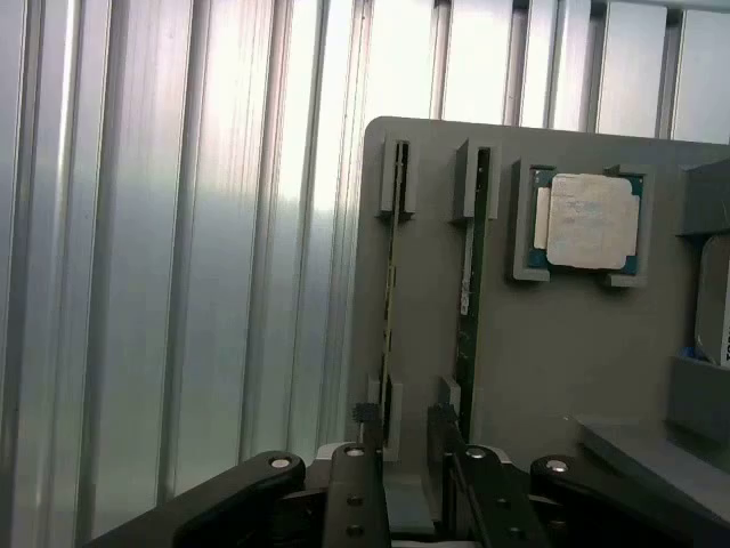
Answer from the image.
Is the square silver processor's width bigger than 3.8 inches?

No

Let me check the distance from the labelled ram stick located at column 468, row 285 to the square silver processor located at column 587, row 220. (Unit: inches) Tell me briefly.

They're about 2.5 inches apart.

